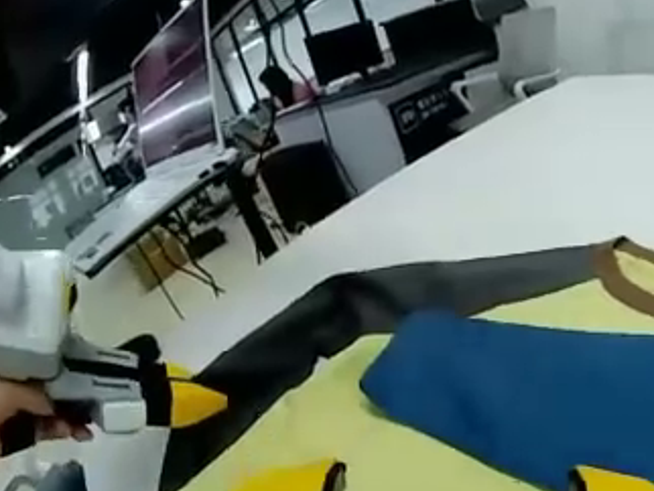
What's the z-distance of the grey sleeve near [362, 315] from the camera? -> Approximately 30 cm.
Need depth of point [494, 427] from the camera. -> I'd estimate 19 cm.
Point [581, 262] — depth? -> Its depth is about 27 cm.
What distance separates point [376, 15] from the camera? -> The camera is 385 cm from point [376, 15].
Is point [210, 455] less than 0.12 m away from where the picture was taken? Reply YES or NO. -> NO
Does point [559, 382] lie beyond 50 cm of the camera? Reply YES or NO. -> NO
